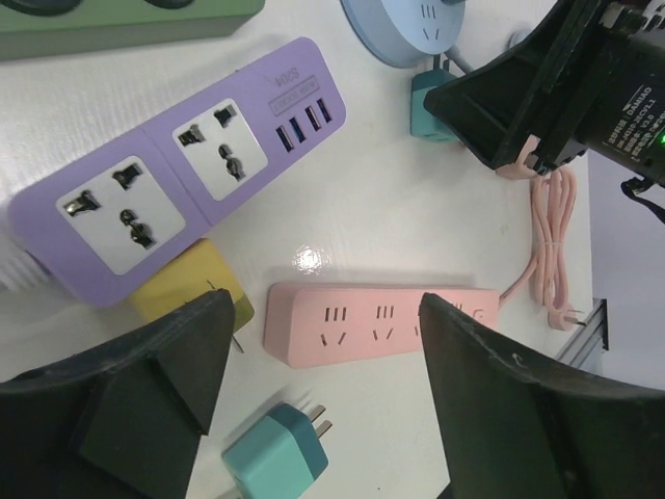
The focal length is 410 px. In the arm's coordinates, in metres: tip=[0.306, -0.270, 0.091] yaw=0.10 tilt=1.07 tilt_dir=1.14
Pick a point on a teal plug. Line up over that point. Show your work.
Teal plug: pixel (275, 462)
Where the gripper would land: (220, 280)
Gap right in the image: about 0.020 m
Gap up in the image: about -0.093 m
Image right, in the arm's axes = (cos(yaw), sin(yaw)) = (cos(0.10), sin(0.10)) = (0.995, 0.100)
Image up, in the arm's axes = (-sin(yaw), cos(yaw)) = (-0.100, 0.995)
Move = gap right * image right + gap up * image up = 0.020 * (0.995, 0.100) + (-0.093) * (-0.100, 0.995) = (0.029, -0.091) m
Goal = tip + move = (0.306, -0.270) + (0.029, -0.091) = (0.335, -0.361) m
Length of the move = sqrt(0.029^2 + (-0.091)^2) = 0.096 m
Already lined up (within 0.02 m)? 0.096 >= 0.02, so no
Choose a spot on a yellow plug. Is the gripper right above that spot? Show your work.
Yellow plug: pixel (200, 270)
Where the gripper would land: (220, 280)
Gap right in the image: about -0.022 m
Gap up in the image: about 0.007 m
Image right, in the arm's axes = (cos(yaw), sin(yaw)) = (cos(0.10), sin(0.10)) = (0.995, 0.100)
Image up, in the arm's axes = (-sin(yaw), cos(yaw)) = (-0.100, 0.995)
Move = gap right * image right + gap up * image up = -0.022 * (0.995, 0.100) + 0.007 * (-0.100, 0.995) = (-0.023, 0.005) m
Goal = tip + move = (0.306, -0.270) + (-0.023, 0.005) = (0.283, -0.265) m
Length of the move = sqrt((-0.023)^2 + 0.005^2) = 0.024 m
Lined up (within 0.02 m)? 0.024 >= 0.02, so no
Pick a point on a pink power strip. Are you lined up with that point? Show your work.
Pink power strip: pixel (319, 324)
Where the gripper would land: (220, 280)
Gap right in the image: about 0.044 m
Gap up in the image: about -0.024 m
Image right, in the arm's axes = (cos(yaw), sin(yaw)) = (cos(0.10), sin(0.10)) = (0.995, 0.100)
Image up, in the arm's axes = (-sin(yaw), cos(yaw)) = (-0.100, 0.995)
Move = gap right * image right + gap up * image up = 0.044 * (0.995, 0.100) + (-0.024) * (-0.100, 0.995) = (0.046, -0.019) m
Goal = tip + move = (0.306, -0.270) + (0.046, -0.019) = (0.352, -0.289) m
Length of the move = sqrt(0.046^2 + (-0.019)^2) = 0.050 m
Lined up (within 0.02 m)? 0.050 >= 0.02, so no
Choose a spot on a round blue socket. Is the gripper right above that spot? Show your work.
Round blue socket: pixel (402, 31)
Where the gripper would land: (220, 280)
Gap right in the image: about 0.105 m
Gap up in the image: about 0.152 m
Image right, in the arm's axes = (cos(yaw), sin(yaw)) = (cos(0.10), sin(0.10)) = (0.995, 0.100)
Image up, in the arm's axes = (-sin(yaw), cos(yaw)) = (-0.100, 0.995)
Move = gap right * image right + gap up * image up = 0.105 * (0.995, 0.100) + 0.152 * (-0.100, 0.995) = (0.089, 0.162) m
Goal = tip + move = (0.306, -0.270) + (0.089, 0.162) = (0.395, -0.108) m
Length of the move = sqrt(0.089^2 + 0.162^2) = 0.185 m
Lined up (within 0.02 m)? 0.185 >= 0.02, so no
